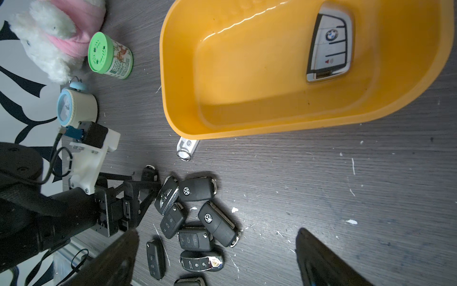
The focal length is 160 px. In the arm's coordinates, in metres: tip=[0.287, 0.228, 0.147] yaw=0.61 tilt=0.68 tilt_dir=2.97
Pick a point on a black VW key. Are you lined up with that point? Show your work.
Black VW key: pixel (194, 237)
Going straight down, the gripper lands at: (272, 184)
Gap right in the picture ≈ -0.117 m
Gap up in the picture ≈ -0.089 m
Picture right, in the arm's axes = (cos(yaw), sin(yaw)) = (cos(0.61), sin(0.61)) = (0.820, 0.573)
Picture up, in the arm's axes = (-sin(yaw), cos(yaw)) = (-0.573, 0.820)
Move = gap right × picture right + gap up × picture up = -0.117 × (0.820, 0.573) + (-0.089) × (-0.573, 0.820) = (-0.045, -0.140) m
Target = tip + move = (0.287, 0.228) + (-0.045, -0.140) = (0.242, 0.088) m
Distance to move = √((-0.045)² + (-0.140)²) = 0.147 m
Lined up (within 0.02 m)? 0.147 ≥ 0.02, so no
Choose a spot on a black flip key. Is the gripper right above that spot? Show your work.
Black flip key: pixel (154, 248)
Going straight down, the gripper lands at: (272, 184)
Gap right in the picture ≈ -0.205 m
Gap up in the picture ≈ -0.130 m
Picture right, in the arm's axes = (cos(yaw), sin(yaw)) = (cos(0.61), sin(0.61)) = (0.820, 0.573)
Picture up, in the arm's axes = (-sin(yaw), cos(yaw)) = (-0.573, 0.820)
Move = gap right × picture right + gap up × picture up = -0.205 × (0.820, 0.573) + (-0.130) × (-0.573, 0.820) = (-0.094, -0.224) m
Target = tip + move = (0.287, 0.228) + (-0.094, -0.224) = (0.193, 0.004) m
Distance to move = √((-0.094)² + (-0.224)²) = 0.243 m
Lined up (within 0.02 m)? 0.243 ≥ 0.02, so no
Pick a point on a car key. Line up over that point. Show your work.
Car key: pixel (219, 225)
Going straight down, the gripper lands at: (272, 184)
Gap right in the picture ≈ -0.072 m
Gap up in the picture ≈ -0.061 m
Picture right, in the arm's axes = (cos(yaw), sin(yaw)) = (cos(0.61), sin(0.61)) = (0.820, 0.573)
Picture up, in the arm's axes = (-sin(yaw), cos(yaw)) = (-0.573, 0.820)
Move = gap right × picture right + gap up × picture up = -0.072 × (0.820, 0.573) + (-0.061) × (-0.573, 0.820) = (-0.024, -0.091) m
Target = tip + move = (0.287, 0.228) + (-0.024, -0.091) = (0.263, 0.137) m
Distance to move = √((-0.024)² + (-0.091)²) = 0.094 m
Lined up to begin with (within 0.02 m)? 0.094 ≥ 0.02, so no
